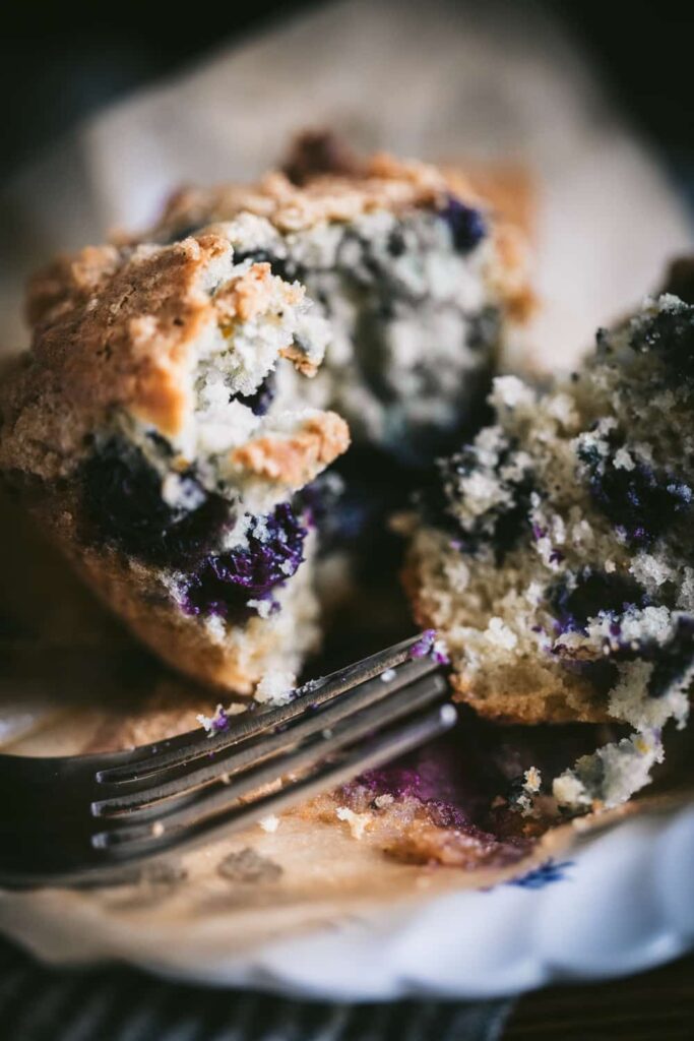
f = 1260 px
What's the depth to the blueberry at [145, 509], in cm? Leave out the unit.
15.3
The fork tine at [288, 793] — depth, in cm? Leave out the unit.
14.5
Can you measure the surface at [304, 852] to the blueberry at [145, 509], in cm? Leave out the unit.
4.6
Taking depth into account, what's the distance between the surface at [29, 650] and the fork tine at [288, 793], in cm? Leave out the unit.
5.5
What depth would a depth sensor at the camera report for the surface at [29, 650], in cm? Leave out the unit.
18.2
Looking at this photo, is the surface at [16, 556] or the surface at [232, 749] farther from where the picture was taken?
surface at [16, 556]
